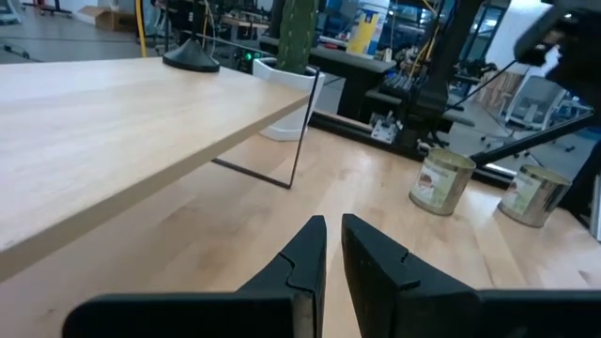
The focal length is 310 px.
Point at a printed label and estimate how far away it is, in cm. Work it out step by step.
Position in the image: (430, 189)
Edge pixels: (424, 201), (441, 168)
Span in the image = √((441 − 424)² + (201 − 168)²) = 37 px
Real span ≈ 6.1 cm
Depth = focal length × real span / span in the image = 310 × 6.1 / 37 = 51.1 cm
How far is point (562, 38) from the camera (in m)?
0.240
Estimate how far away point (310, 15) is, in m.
0.555
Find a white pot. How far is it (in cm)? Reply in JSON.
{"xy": [285, 130], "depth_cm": 61.9}
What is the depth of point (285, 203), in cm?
42.3
